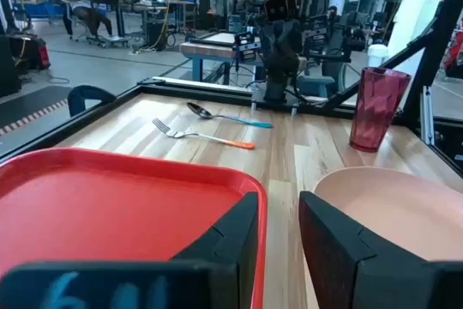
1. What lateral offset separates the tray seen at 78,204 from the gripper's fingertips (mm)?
left 234 mm
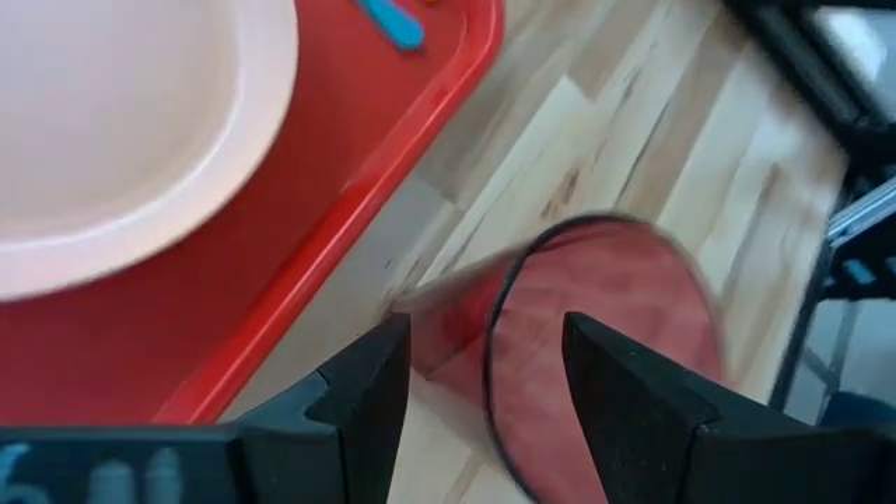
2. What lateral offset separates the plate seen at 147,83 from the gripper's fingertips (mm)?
left 162 mm
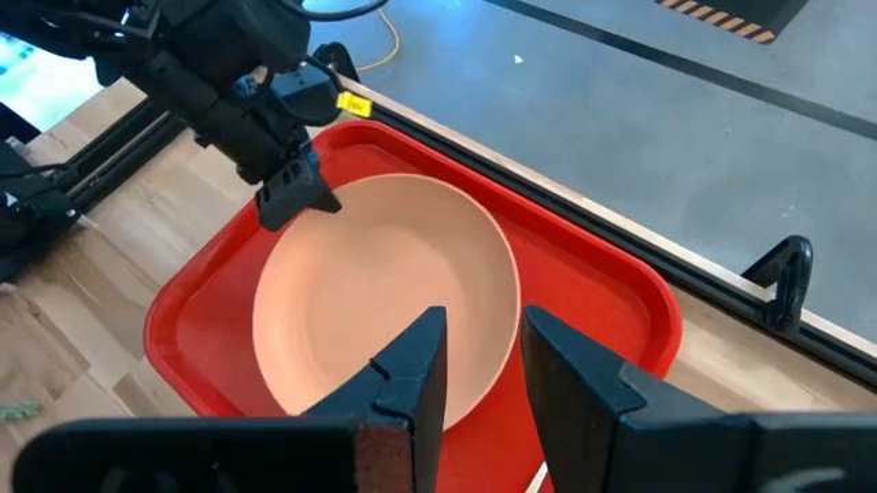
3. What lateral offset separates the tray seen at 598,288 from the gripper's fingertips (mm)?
right 138 mm
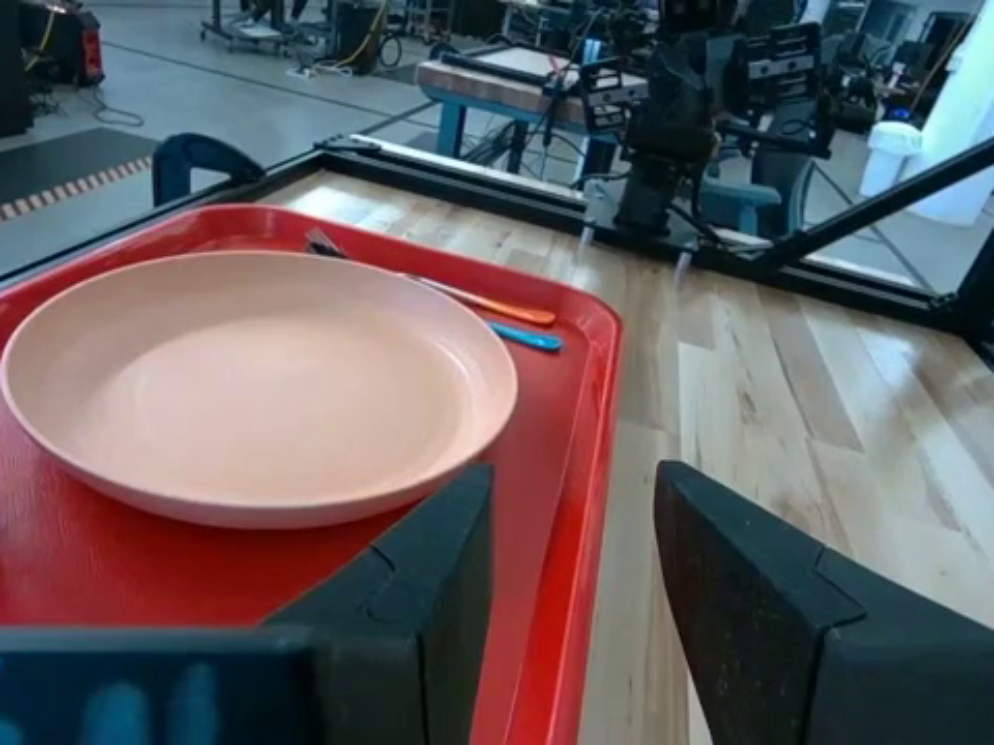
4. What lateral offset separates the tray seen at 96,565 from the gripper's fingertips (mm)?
left 180 mm
